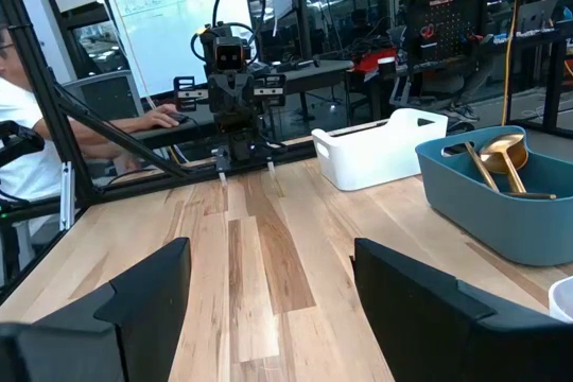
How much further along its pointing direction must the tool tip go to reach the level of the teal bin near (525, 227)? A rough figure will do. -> roughly 17 cm
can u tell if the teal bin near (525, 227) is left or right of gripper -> right
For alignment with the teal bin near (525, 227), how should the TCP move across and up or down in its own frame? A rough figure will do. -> 24 cm to the right / 8 cm down
